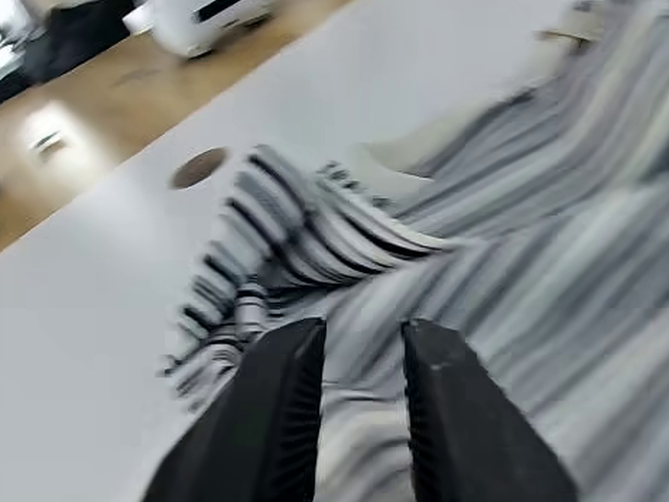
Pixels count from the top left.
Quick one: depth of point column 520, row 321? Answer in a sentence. Point column 520, row 321 sits 13.7 centimeters from the camera.
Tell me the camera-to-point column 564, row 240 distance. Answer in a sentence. Point column 564, row 240 has a depth from the camera of 14.5 centimeters.
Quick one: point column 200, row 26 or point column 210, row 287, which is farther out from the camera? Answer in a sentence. Between point column 200, row 26 and point column 210, row 287, the one that lies farther from the camera is point column 200, row 26.
